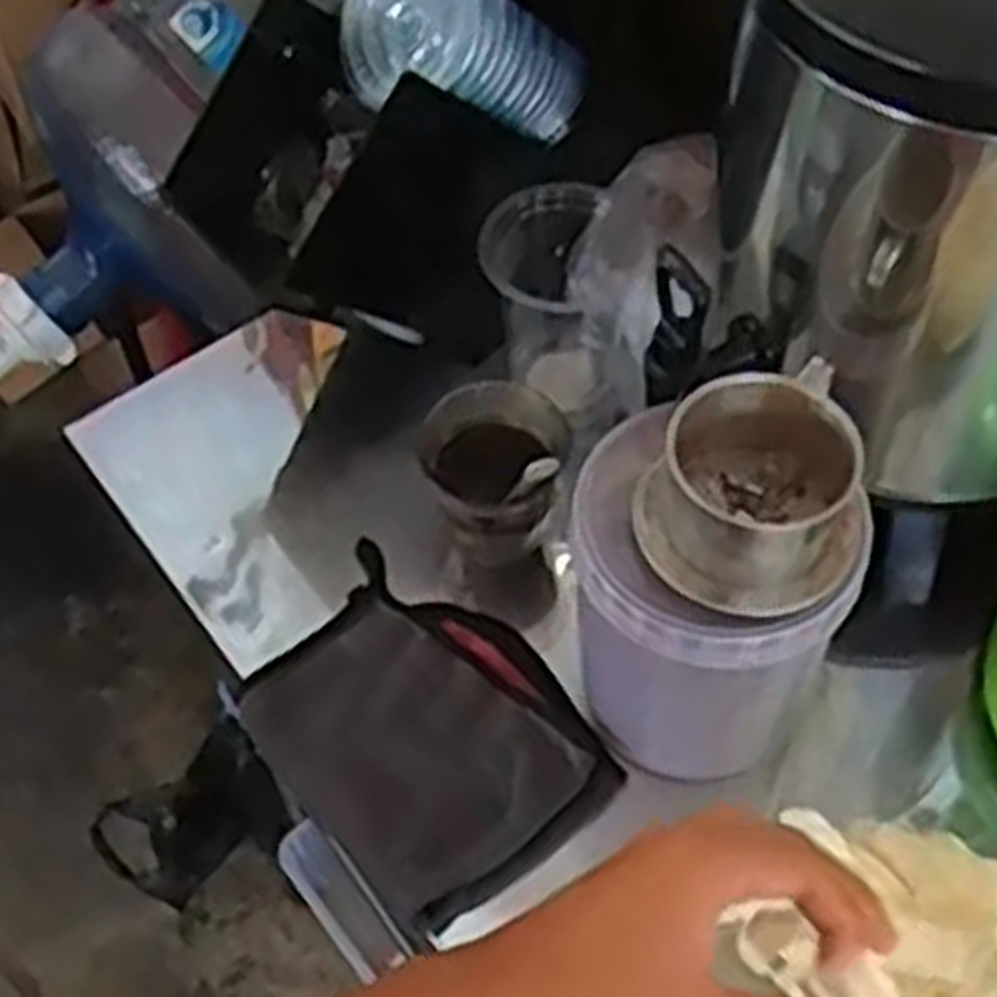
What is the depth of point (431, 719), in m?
0.690
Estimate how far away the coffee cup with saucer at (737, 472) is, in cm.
57.3
